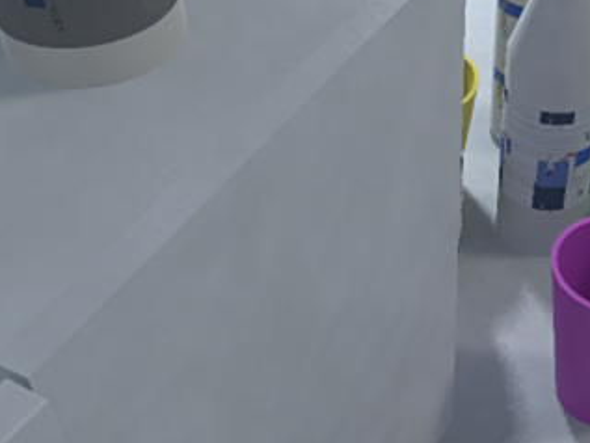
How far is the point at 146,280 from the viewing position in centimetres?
29.0

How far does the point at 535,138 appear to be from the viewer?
62.4 cm

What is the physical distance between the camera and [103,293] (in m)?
0.280

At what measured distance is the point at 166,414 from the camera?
0.322 meters

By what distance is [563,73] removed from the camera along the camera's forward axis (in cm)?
58.9

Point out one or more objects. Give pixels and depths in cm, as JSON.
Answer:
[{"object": "bottle", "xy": [555, 80], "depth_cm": 59.2}]

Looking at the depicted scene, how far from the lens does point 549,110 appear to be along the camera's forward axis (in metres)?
0.607

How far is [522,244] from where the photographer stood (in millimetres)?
683
